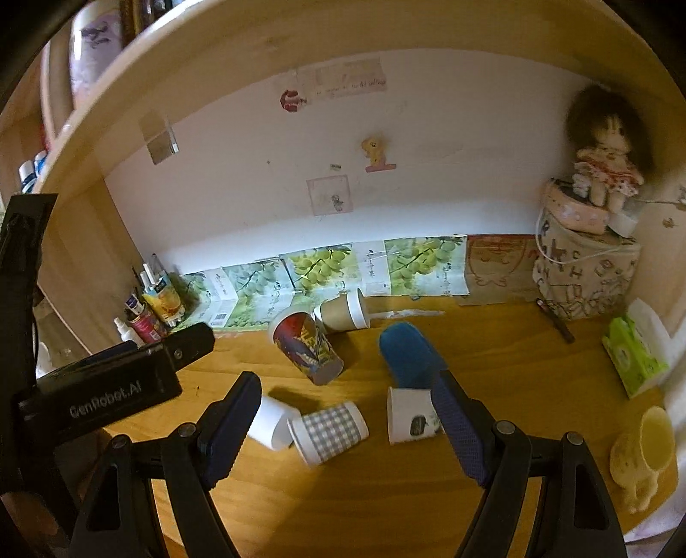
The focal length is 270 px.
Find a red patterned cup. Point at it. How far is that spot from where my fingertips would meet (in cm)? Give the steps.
Where the fingertips would meet: at (349, 376), depth ≈ 12.9 cm
Red patterned cup: at (306, 346), depth ≈ 37.2 cm
Forward = object depth - fingertip depth = 37.2 - 12.9 = 24.3 cm
Right of the fingertips ≈ -6.0 cm
Down from the fingertips ≈ 2.5 cm
Total distance = sqrt(forward^2 + right^2 + down^2) = sqrt(24.3^2 + (-6.0)^2 + 2.5^2) = 25.2 cm
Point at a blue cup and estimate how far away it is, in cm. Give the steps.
Position in the image: (410, 354)
Edge pixels: (390, 372), (429, 341)
Span in the image = sqrt((429 - 390)^2 + (372 - 341)^2) = 50 px
Real span ≈ 6.7 cm
Depth = focal length * real span / span in the image = 270 * 6.7 / 50 = 36.2 cm
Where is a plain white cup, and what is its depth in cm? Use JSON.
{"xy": [272, 421], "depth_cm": 29.7}
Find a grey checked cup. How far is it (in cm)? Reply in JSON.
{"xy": [327, 432], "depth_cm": 27.4}
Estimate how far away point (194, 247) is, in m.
0.521
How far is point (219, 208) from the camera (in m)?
0.454
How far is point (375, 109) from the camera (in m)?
0.318
